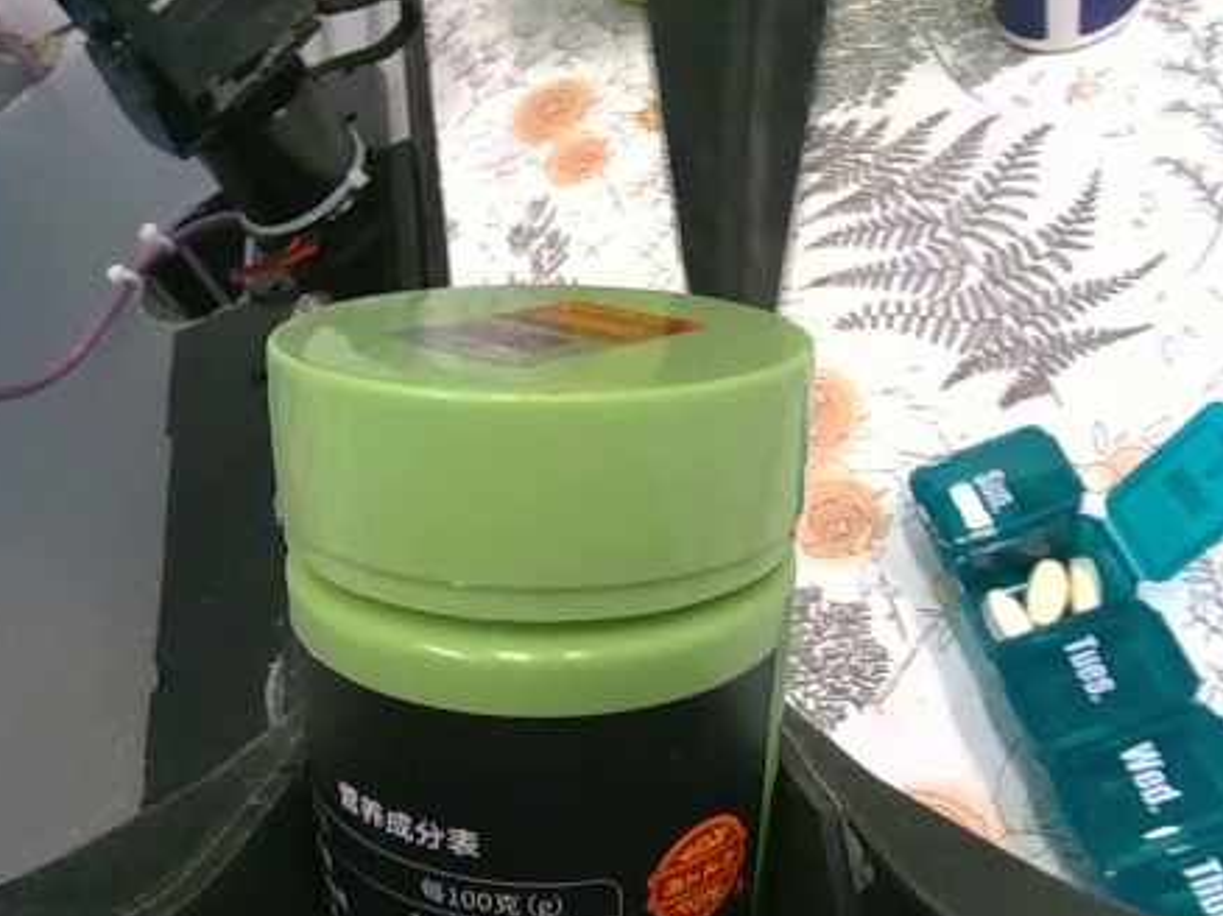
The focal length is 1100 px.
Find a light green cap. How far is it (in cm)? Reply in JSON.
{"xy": [498, 453], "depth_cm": 7.9}
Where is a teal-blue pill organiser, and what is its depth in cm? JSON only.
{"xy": [1151, 783], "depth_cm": 24.0}
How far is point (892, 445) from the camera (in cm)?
33.3
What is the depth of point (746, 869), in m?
0.107
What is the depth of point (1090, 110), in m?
0.369
